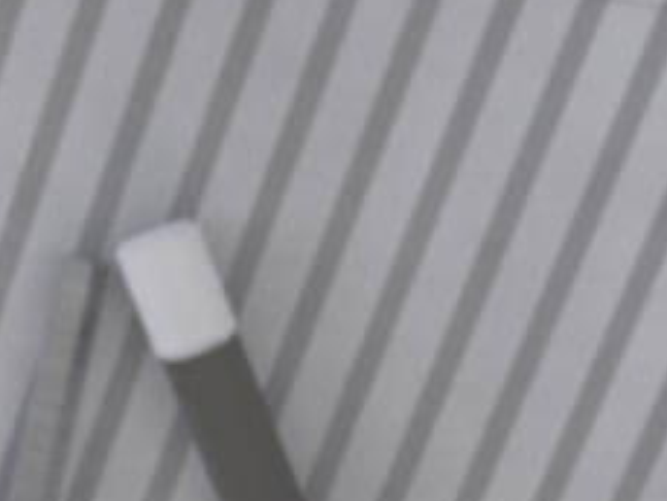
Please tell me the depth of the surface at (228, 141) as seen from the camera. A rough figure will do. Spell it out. five inches
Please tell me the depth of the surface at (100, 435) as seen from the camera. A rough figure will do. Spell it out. six inches
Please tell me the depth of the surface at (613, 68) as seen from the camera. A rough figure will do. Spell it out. five inches
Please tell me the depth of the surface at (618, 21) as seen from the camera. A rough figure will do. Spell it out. five inches
